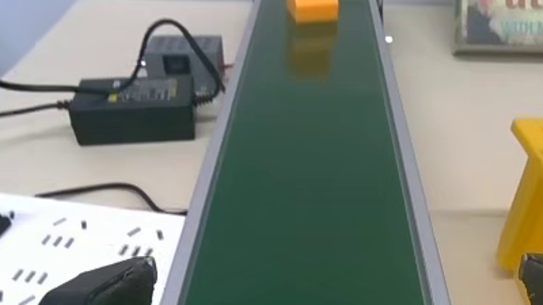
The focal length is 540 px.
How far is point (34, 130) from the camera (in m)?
0.415
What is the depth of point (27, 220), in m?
0.284
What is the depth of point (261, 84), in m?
0.308
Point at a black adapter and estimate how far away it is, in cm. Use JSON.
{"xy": [152, 110], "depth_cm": 38.6}
